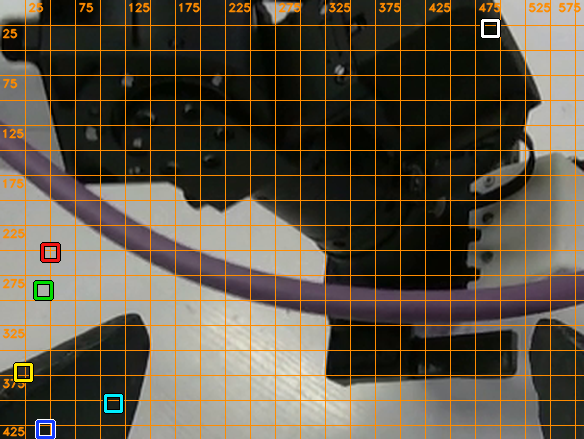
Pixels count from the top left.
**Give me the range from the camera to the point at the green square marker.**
556 mm.

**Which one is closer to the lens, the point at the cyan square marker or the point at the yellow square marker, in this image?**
That would be the point at the yellow square marker.

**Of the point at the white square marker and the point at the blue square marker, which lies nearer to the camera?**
The point at the blue square marker is in front.

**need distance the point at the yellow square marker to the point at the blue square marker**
Just about 10 mm.

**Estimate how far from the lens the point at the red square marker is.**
Roughly 574 mm.

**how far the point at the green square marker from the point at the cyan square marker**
Looks like 452 mm.

